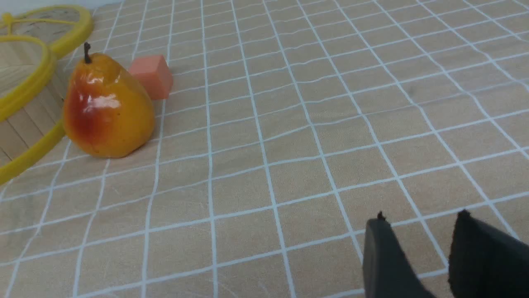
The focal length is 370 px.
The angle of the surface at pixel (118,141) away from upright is 4 degrees.
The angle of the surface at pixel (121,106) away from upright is 23 degrees.
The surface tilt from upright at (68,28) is 85 degrees.
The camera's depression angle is 41 degrees.
